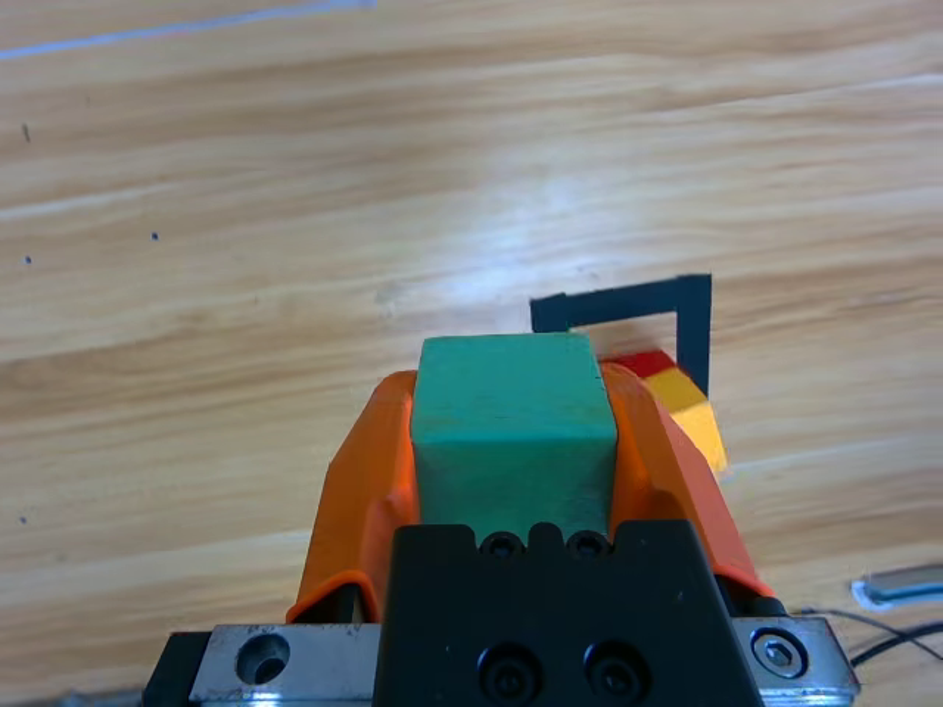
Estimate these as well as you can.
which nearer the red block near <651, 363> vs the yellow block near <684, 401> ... yellow block
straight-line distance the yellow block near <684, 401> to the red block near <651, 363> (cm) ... 5.9
